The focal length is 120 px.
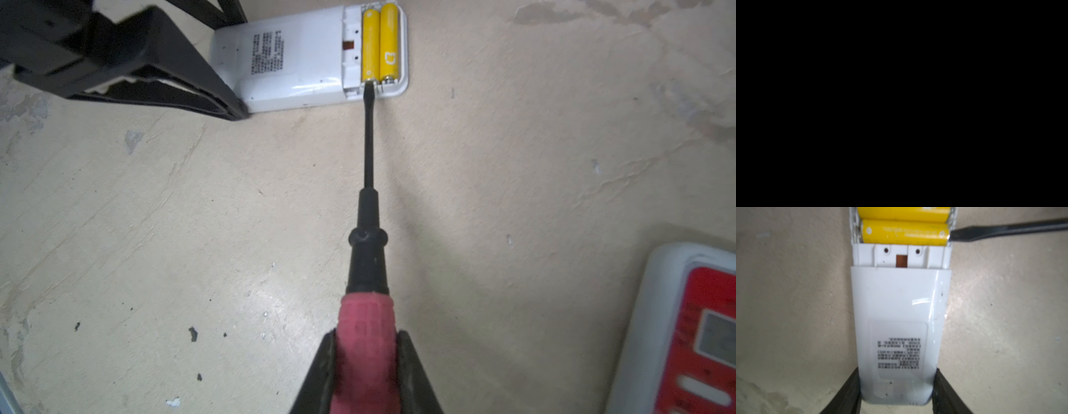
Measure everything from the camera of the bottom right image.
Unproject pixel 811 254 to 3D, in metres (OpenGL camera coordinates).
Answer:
(-0.050, 0.030, -0.069)

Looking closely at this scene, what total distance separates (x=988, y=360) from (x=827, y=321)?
124mm

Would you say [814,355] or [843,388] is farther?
[814,355]

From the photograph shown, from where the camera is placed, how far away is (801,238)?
6.7 centimetres

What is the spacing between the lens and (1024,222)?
0.063 metres

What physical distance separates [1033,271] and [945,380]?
0.270ft

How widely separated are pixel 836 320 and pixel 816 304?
0.016m

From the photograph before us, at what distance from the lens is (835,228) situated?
0.065 m

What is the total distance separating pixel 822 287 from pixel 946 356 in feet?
0.327

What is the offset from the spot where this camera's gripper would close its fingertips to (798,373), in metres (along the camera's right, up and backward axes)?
(-0.079, 0.000, -0.002)

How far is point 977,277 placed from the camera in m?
0.072

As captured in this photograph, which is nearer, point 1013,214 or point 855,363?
point 1013,214

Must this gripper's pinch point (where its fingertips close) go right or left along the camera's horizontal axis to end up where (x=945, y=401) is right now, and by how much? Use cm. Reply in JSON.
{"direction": "right", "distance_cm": 2.9}

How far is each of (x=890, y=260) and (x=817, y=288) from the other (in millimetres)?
52

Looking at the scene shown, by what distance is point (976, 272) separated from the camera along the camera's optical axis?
71mm

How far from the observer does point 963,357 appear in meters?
0.089

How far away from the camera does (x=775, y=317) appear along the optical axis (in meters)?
0.081

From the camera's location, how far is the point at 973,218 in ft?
0.206

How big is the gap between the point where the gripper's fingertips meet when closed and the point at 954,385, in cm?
5.2

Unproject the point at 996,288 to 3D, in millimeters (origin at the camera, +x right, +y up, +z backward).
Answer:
(64, 11, -74)

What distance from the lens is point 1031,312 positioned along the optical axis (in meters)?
0.078

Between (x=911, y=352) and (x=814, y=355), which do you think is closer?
(x=911, y=352)

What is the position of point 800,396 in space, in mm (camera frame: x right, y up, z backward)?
(-85, -76, -104)

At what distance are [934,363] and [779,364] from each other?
0.395 ft

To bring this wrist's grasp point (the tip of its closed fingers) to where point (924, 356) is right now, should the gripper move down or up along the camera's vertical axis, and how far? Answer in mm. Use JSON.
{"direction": "up", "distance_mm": 23}
